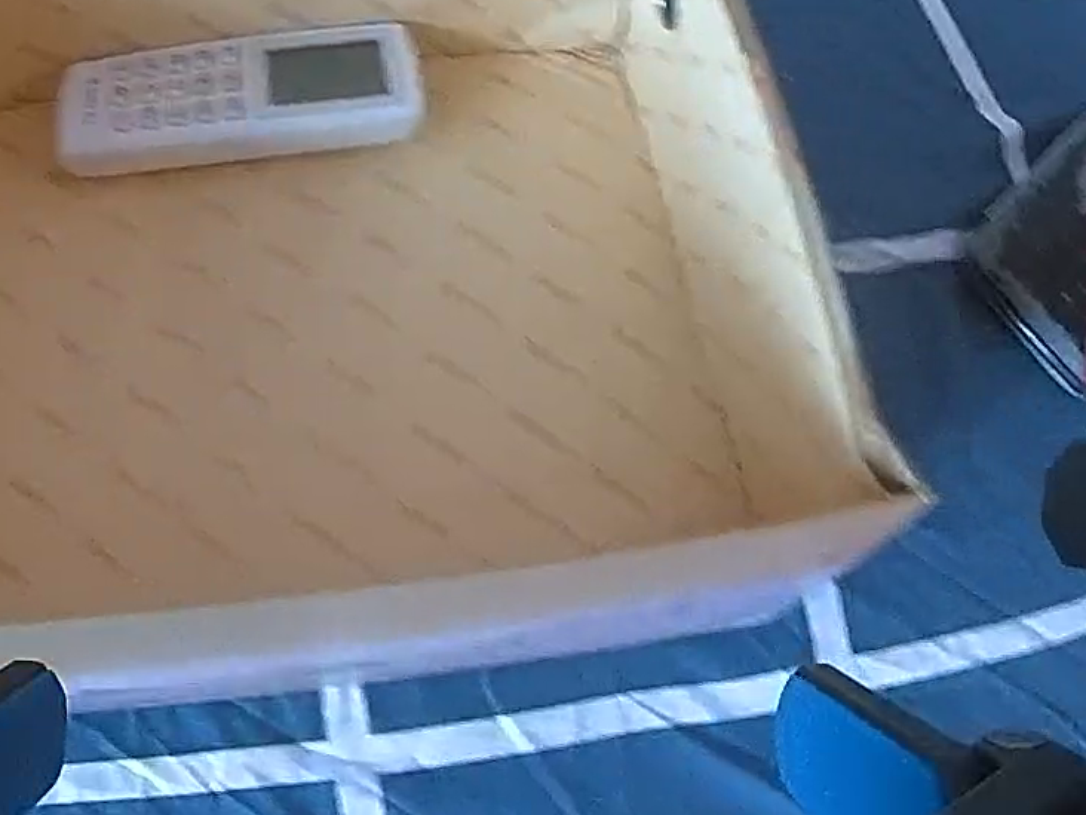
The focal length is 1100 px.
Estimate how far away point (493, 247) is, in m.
0.376
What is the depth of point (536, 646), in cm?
30.0
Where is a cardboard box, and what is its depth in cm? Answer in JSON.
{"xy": [524, 377], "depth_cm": 35.7}
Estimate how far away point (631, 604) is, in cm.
25.4
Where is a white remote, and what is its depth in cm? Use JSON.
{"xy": [327, 89], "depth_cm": 37.8}
